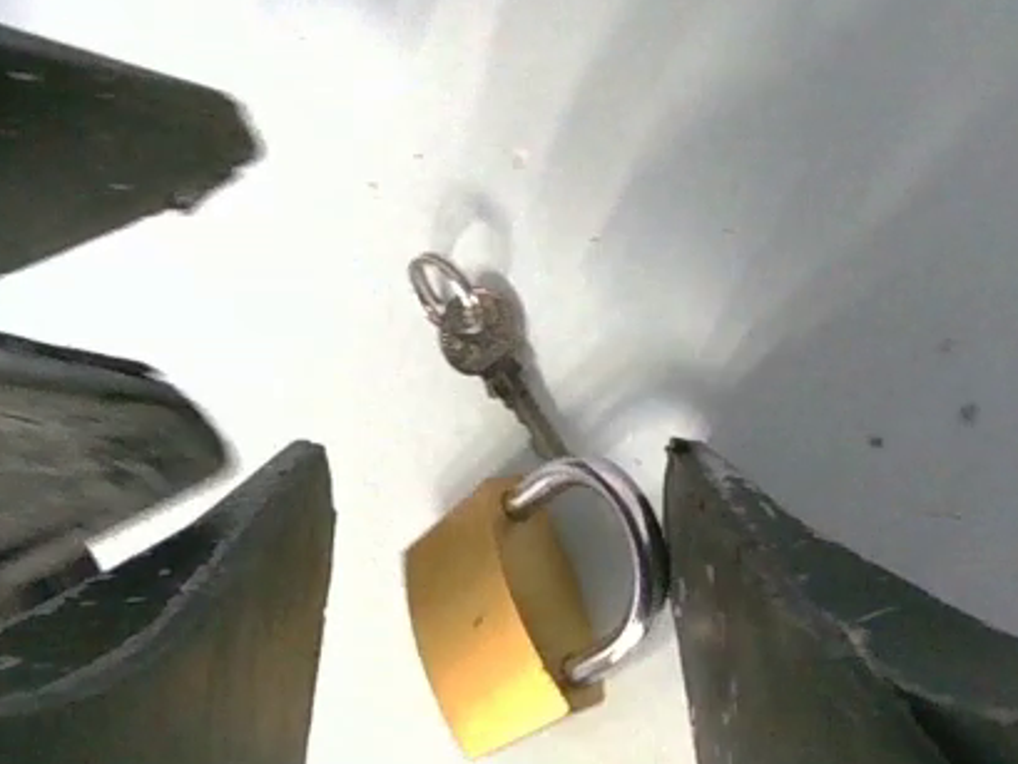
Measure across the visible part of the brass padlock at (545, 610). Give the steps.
Real size ≈ 3.6 cm
Edge pixels: (487, 484), (590, 705)
Apparent size = √((590 - 487)² + (705 - 484)²) = 244 px
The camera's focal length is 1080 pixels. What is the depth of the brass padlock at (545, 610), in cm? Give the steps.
Distance = focal length × real size / apparent size = 1080 × 3.6 / 244 = 15.9 cm
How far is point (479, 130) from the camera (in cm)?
17.7
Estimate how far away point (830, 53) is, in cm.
13.3
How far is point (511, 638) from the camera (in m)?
0.156
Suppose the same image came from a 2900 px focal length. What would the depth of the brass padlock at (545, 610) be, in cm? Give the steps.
Distance = focal length × real size / apparent size = 2900 × 3.6 / 244 = 42.8 cm
